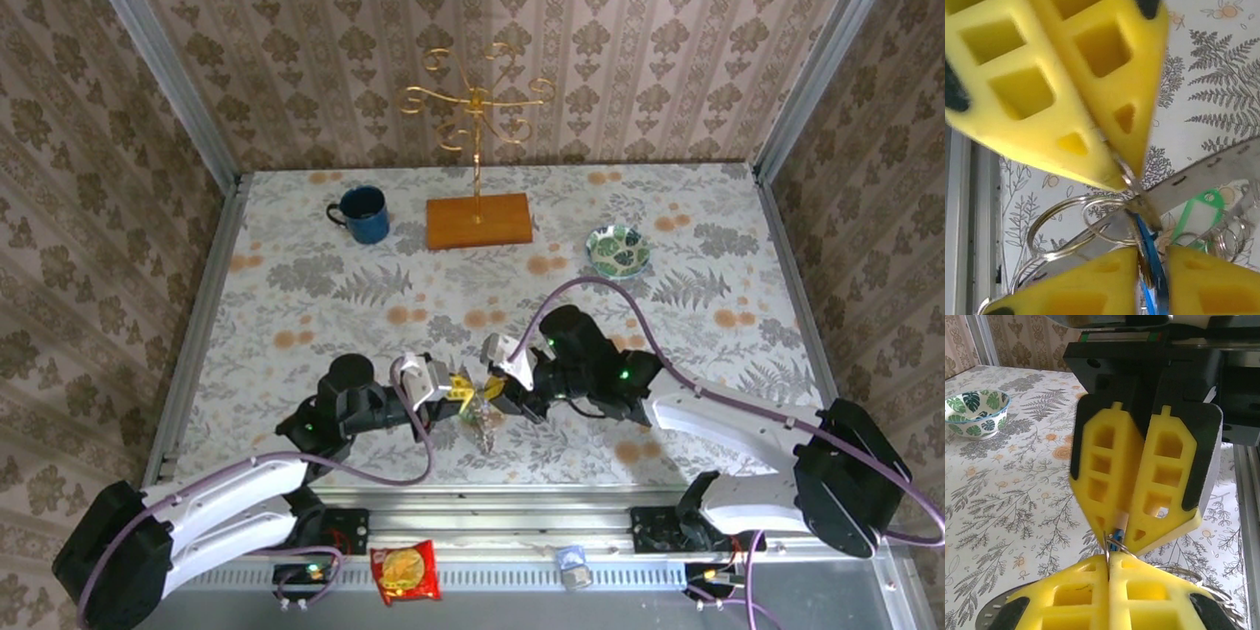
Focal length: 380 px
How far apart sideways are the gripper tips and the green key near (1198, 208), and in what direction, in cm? Right: 3.1 cm
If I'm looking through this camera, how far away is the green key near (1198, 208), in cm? 23.3 cm
